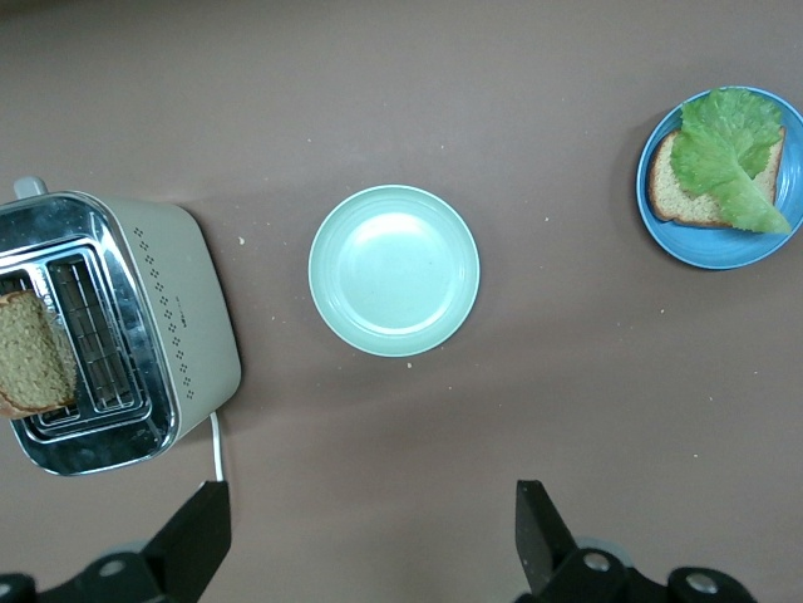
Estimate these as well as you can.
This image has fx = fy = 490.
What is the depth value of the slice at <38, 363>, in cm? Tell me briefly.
Along the camera's viewing axis, the slice at <38, 363> is 42.1 centimetres out.
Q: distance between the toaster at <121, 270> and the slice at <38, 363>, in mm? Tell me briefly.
The Euclidean distance from the toaster at <121, 270> to the slice at <38, 363> measures 112 millimetres.
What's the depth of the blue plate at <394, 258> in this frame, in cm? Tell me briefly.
The blue plate at <394, 258> is at a depth of 57.9 centimetres.
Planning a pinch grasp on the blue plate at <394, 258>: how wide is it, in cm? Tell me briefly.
The real width of the blue plate at <394, 258> is roughly 19.8 centimetres.
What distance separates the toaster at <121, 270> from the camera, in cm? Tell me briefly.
The toaster at <121, 270> sits 41.3 centimetres from the camera.
